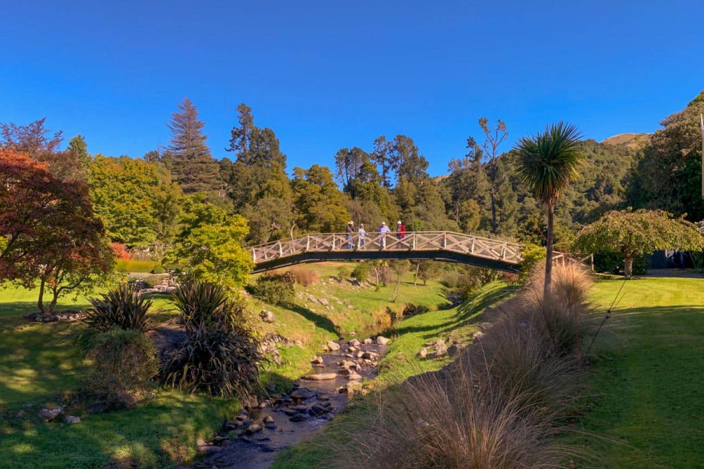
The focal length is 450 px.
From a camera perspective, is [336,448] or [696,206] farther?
[696,206]

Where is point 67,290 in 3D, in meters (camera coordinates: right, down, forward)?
(-9.90, 1.96, 15.51)

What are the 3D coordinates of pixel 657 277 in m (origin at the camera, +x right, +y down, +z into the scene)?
(14.84, 2.10, 21.61)

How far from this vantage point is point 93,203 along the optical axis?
42188 millimetres

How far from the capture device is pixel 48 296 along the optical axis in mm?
21172

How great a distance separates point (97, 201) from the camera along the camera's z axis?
1795 inches

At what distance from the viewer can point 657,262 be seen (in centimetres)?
3566

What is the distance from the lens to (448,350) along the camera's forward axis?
14977 millimetres

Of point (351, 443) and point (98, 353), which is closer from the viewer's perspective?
point (351, 443)

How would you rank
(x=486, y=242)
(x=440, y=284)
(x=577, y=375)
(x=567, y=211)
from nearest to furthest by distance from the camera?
(x=577, y=375) < (x=486, y=242) < (x=440, y=284) < (x=567, y=211)

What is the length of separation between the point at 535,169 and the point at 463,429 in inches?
447

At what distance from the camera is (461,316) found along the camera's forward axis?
24.0 metres

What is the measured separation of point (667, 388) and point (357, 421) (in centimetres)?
527

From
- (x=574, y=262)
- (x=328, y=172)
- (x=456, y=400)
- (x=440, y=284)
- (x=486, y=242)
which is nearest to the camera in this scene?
(x=456, y=400)

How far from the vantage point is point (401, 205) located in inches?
3054

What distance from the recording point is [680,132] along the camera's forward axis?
3069 cm

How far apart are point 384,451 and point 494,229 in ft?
229

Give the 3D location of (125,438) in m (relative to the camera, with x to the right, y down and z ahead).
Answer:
(-4.64, 4.20, 9.12)

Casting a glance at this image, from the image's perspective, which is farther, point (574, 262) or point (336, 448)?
point (574, 262)

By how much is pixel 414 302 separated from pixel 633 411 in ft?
95.3

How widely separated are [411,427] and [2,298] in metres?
23.3

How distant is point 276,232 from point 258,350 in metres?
28.4

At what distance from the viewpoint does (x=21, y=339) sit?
13.2 metres
